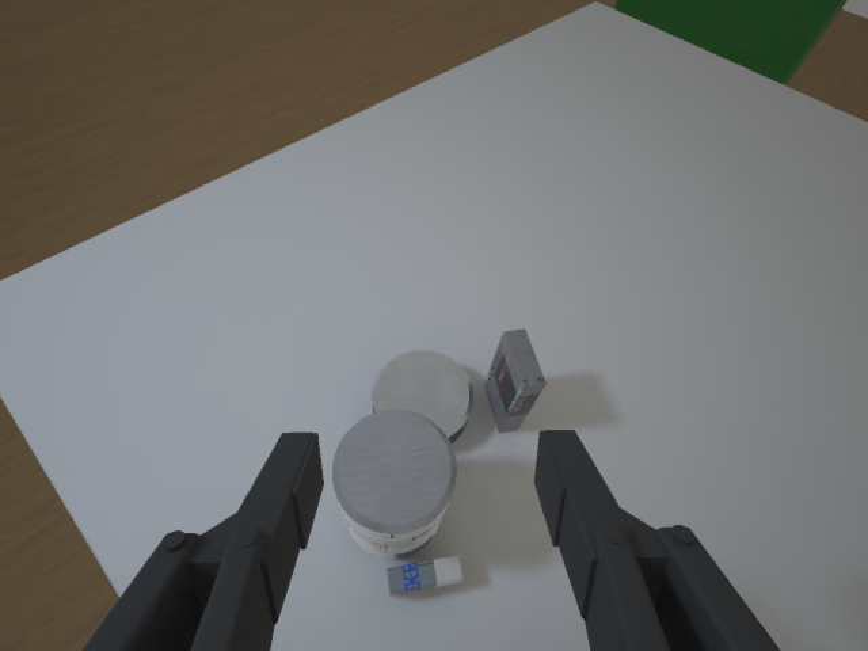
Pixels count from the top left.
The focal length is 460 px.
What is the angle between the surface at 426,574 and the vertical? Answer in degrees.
90°.

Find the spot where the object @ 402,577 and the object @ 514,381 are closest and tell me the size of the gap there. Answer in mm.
107 mm.

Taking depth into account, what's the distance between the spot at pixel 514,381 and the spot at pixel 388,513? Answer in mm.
138 mm.

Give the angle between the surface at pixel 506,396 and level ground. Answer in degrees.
90°.

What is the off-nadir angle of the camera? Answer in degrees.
34°.

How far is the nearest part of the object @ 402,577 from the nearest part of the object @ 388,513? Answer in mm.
7 mm.

